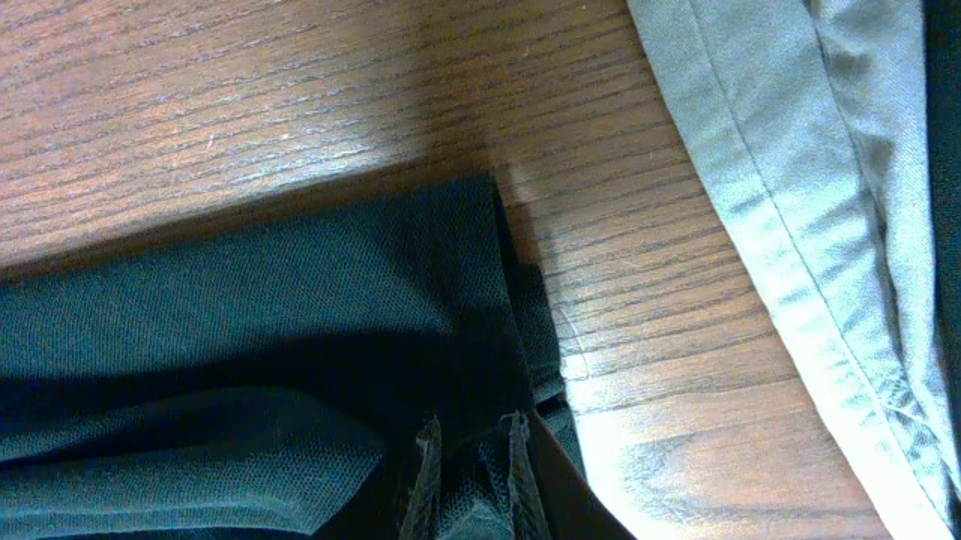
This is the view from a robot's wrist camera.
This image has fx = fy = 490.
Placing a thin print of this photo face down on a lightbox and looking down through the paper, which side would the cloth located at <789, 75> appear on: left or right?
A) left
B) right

A

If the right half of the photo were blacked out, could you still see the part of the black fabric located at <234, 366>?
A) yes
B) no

A

